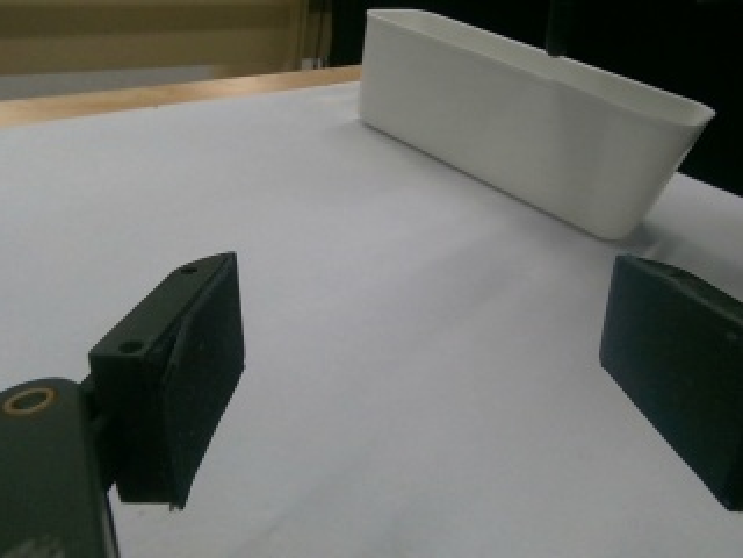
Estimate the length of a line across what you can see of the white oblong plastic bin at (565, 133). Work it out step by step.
Physical size ≈ 26.0 cm
Edges: (362, 72), (670, 177)
Apparent size = √((670 - 362)² + (177 - 72)²) = 325 px
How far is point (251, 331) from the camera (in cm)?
23.7
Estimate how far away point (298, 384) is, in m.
0.22
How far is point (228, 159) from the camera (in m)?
0.37
